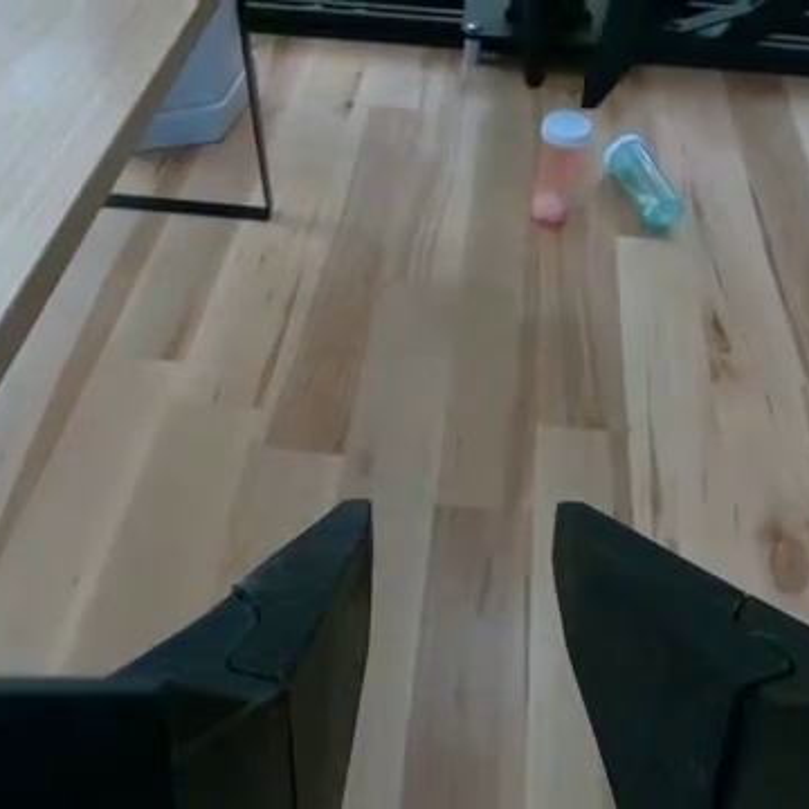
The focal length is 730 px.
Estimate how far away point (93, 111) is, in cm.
24.2
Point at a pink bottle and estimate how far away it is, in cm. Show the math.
Pixel: (567, 131)
Edge pixels: (555, 222), (570, 111)
Size in pixels = √((570 − 555)² + (222 − 111)²) = 112 px
Physical size ≈ 6.4 cm
Depth = focal length × physical size / size in pixels = 730 × 6.4 / 112 = 41.7 cm
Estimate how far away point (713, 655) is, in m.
0.064
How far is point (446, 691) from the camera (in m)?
0.273
